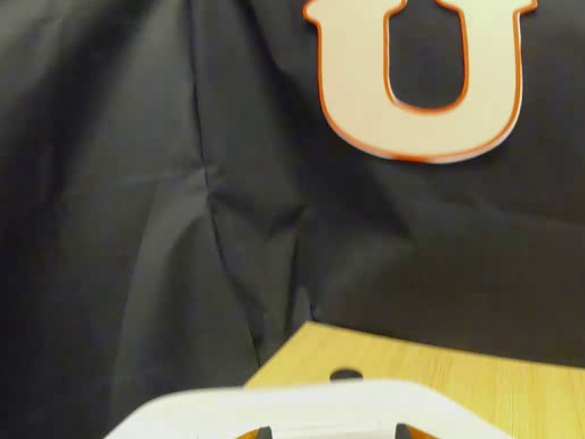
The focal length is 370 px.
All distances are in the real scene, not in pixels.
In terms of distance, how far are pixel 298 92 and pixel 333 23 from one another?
162mm

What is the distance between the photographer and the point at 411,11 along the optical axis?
0.453 m

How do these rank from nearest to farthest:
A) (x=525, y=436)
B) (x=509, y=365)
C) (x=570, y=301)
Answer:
1. (x=525, y=436)
2. (x=570, y=301)
3. (x=509, y=365)

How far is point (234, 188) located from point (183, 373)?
0.451 metres

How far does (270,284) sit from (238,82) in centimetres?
47.9

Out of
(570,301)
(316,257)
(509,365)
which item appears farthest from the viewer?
(316,257)

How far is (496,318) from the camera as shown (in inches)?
20.42

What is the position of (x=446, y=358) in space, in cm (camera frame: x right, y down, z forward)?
(28.3, 28.3, 57.8)

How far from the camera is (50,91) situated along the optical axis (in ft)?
1.591

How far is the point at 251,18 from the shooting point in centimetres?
68.0

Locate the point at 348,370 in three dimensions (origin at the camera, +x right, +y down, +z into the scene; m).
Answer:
(0.095, 0.295, 0.577)

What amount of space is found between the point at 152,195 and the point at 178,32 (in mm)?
433

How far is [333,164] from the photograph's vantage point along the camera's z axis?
61.9 cm

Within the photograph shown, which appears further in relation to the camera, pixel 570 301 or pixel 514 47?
pixel 570 301

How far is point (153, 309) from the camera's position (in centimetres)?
65.1

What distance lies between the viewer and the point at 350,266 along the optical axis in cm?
66.3

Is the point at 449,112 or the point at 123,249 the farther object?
the point at 123,249

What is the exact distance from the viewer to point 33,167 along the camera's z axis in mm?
477

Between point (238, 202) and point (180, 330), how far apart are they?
313 mm

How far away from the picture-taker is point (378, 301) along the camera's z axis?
2.130ft

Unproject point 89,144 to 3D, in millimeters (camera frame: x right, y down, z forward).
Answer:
(-354, -163, 561)

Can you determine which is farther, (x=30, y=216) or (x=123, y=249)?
(x=123, y=249)

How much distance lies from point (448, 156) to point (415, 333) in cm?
37.9
